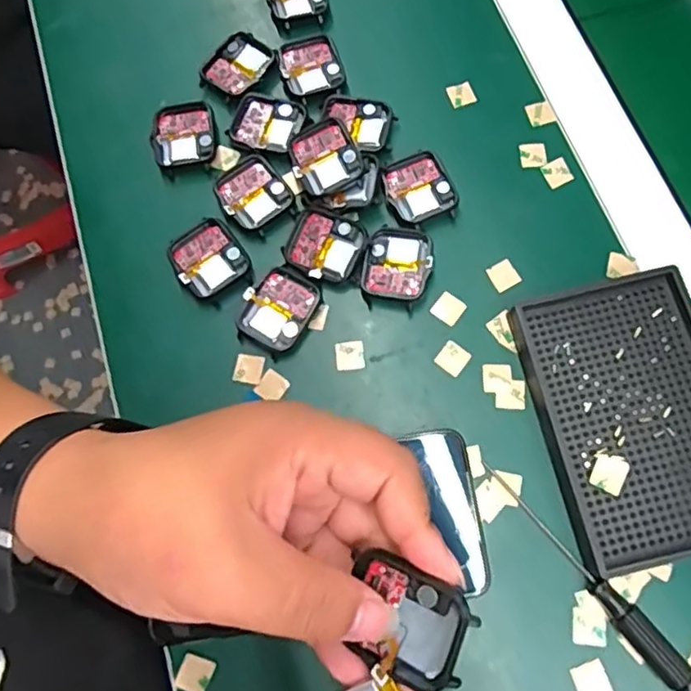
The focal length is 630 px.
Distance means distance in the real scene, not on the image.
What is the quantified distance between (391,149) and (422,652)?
0.26 metres

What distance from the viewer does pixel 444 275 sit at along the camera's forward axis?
0.35 metres

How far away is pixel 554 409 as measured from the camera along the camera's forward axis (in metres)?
0.32

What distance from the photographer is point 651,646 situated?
0.30 meters

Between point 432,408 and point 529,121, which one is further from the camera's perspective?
point 529,121

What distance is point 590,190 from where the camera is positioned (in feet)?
1.18

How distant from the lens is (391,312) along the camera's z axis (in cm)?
35.8

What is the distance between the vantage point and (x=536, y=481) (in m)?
0.33

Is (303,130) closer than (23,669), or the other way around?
(23,669)

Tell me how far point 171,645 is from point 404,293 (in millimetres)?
207

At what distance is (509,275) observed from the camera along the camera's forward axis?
352 mm

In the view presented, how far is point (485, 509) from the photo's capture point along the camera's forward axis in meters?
0.33

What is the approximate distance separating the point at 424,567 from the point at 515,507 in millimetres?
121

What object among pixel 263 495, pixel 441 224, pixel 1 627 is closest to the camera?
pixel 263 495

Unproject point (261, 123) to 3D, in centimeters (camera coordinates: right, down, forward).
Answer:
(-5.2, -13.8, 38.0)

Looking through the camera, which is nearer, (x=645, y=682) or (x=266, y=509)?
(x=266, y=509)

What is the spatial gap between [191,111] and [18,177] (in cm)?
96.0

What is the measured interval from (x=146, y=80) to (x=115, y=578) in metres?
0.31

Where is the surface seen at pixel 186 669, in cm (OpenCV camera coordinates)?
(-7.5, 15.3, 32.2)

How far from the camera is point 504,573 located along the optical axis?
318mm

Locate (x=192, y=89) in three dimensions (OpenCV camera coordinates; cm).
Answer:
(-9.7, -16.3, 38.8)

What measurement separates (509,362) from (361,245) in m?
0.10

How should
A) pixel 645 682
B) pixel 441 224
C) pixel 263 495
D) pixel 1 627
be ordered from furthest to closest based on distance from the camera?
pixel 441 224, pixel 645 682, pixel 1 627, pixel 263 495
